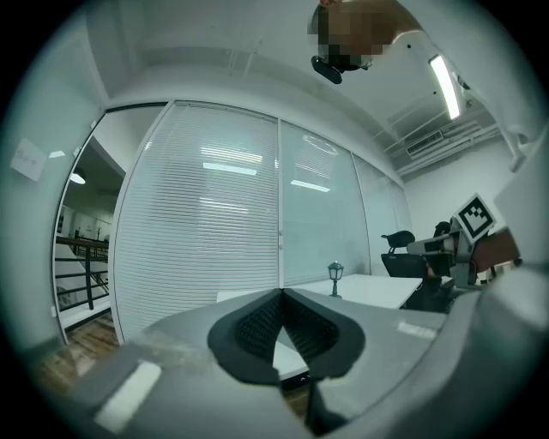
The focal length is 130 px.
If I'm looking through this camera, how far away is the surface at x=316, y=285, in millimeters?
798 millimeters
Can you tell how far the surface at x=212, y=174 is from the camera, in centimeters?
81 centimeters
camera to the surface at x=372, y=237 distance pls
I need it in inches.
52 inches
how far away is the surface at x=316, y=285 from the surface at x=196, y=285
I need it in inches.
29 inches
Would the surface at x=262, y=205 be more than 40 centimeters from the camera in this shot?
Yep
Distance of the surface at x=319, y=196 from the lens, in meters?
1.11 meters
